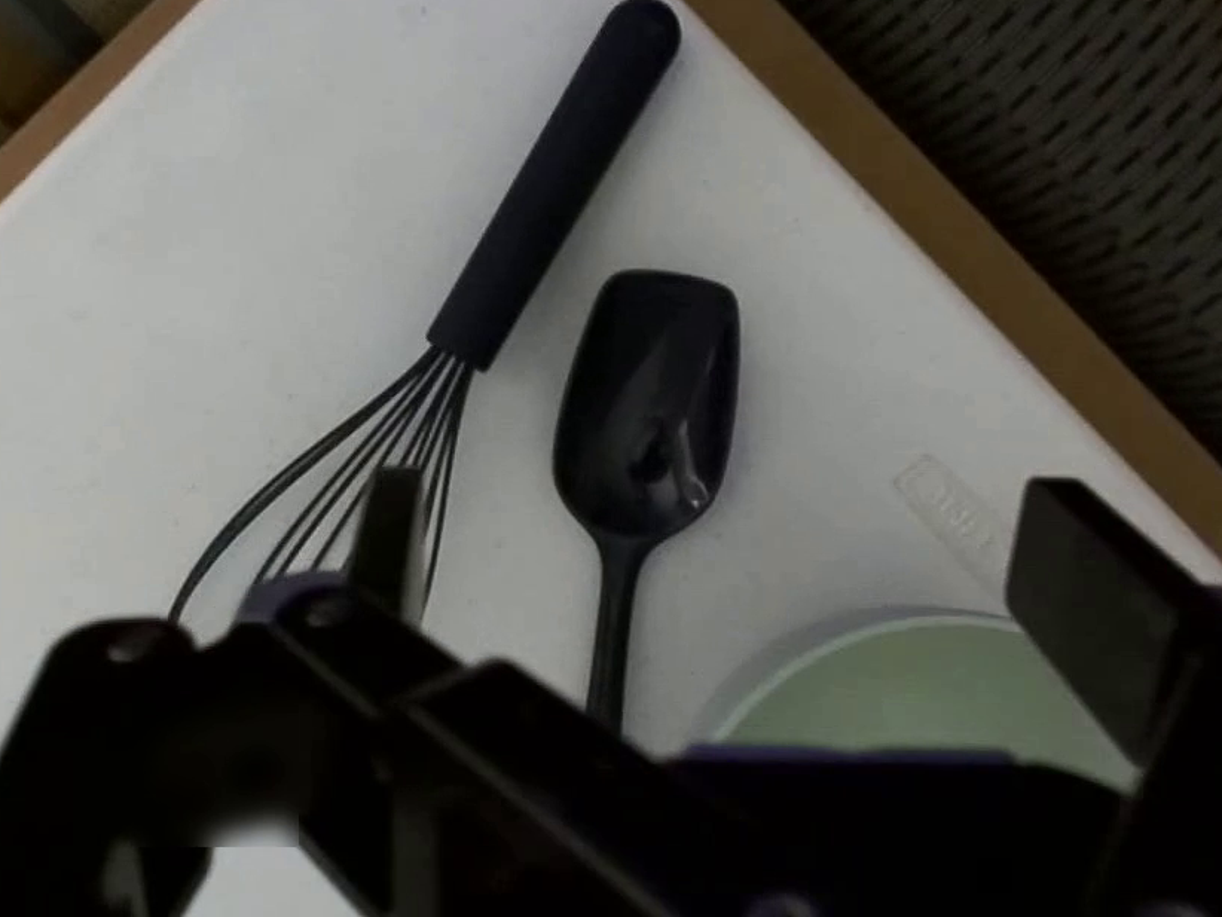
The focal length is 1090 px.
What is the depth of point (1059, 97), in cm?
41.6
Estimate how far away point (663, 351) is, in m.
0.308
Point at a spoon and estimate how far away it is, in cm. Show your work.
Position in the image: (639, 454)
Opposite edges: (558, 486), (702, 512)
Span in the image = sqrt((702 - 558)^2 + (512 - 486)^2) = 146 px
True span: about 4.3 cm
Distance from the camera = focal length * true span / span in the image = 1090 * 4.3 / 146 = 32.1 cm
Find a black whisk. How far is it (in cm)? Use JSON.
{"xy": [402, 431], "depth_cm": 33.9}
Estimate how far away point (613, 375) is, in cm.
31.1
